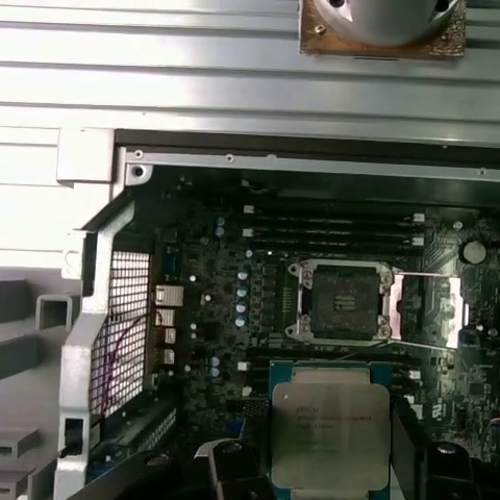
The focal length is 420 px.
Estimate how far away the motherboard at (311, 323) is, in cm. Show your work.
Physical size ≈ 29.9 cm
Edges: (156, 316), (498, 332)
Apparent size = √((498 − 156)² + (332 − 316)²) = 342 px
Distance = focal length × physical size ÷ apparent size = 420 × 29.9 ÷ 342 = 36.7 cm
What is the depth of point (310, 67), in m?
0.401
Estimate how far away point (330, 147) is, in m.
0.224
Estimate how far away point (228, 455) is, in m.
0.105
